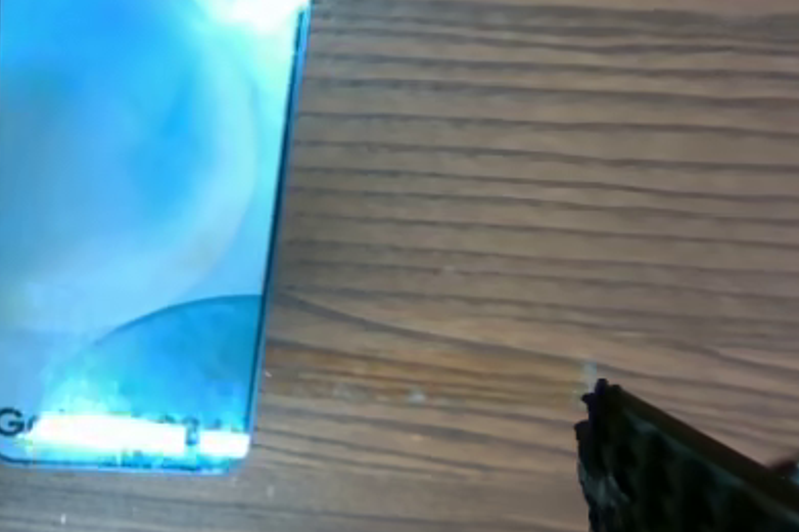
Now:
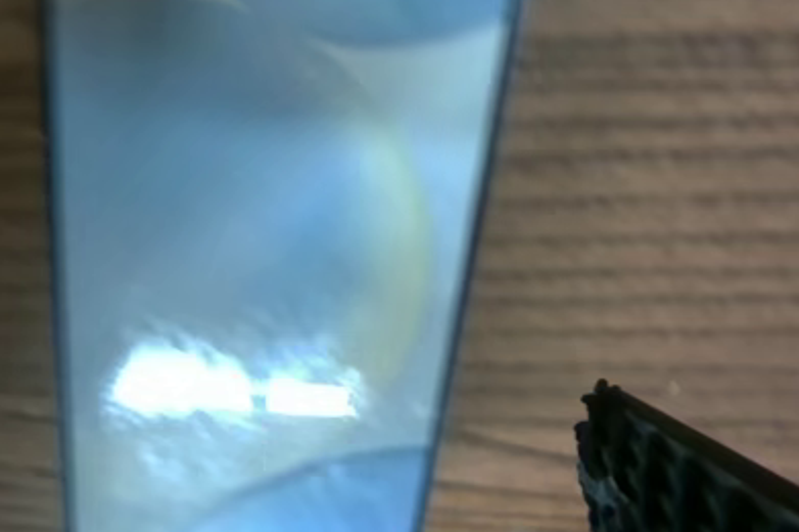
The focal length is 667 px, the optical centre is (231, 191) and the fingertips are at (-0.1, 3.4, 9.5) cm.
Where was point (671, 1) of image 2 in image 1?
out of view
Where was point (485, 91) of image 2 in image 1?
[292, 24]
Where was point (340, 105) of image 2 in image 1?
[192, 27]
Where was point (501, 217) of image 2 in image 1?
[310, 124]
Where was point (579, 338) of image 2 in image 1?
[375, 225]
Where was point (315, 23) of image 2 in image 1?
out of view
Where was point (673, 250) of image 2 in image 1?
[437, 160]
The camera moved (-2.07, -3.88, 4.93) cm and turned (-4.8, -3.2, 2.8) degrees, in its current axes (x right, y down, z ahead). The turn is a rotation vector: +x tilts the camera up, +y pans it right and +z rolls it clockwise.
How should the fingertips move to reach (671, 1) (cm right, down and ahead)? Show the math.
Same point in image 1: out of view, so can't triangulate
Estimated depth ~ 11.3 cm
Right of the camera ~ 7.6 cm
Down from the camera ~ -3.3 cm
Offset = (right, down, depth) - fingertips = (7.6, -3.3, 11.3) - (-0.1, 3.4, 9.5) = (7.7, -6.7, 1.8) cm
Between the fingers? no
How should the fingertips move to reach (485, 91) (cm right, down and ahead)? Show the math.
Same point in image 1: (292, 24)
Lens distortion: small
Without the rotation = (292, 24) rotated by (4.8, 3.2, -2.8) degrees = (322, -42)
Shift in x = 322 - 485 = -163 px
Pixels from centre = 322 - 231 = 91 px
Depth = (focal length * move right - pixels from centre * move ahead) / shift = (667 * (-2.07) - 91 * 4.93) / (-163) = (-1380.69 - 448.63) / (-163) = -1829.32 / (-163) = 11.2 cm
Right of the camera = (x - centre x) * depth / focal length = (485 - 231) * 11.2 / 667 = 4.3 cm
Down from the camera = (y - centre y) * depth / focal length = (91 - 191) * 11.2 / 667 = -1.7 cm
Offset = (right, down, depth) - fingertips = (4.3, -1.7, 11.2) - (-0.1, 3.4, 9.5) = (4.4, -5.1, 1.7) cm
Between the fingers? no
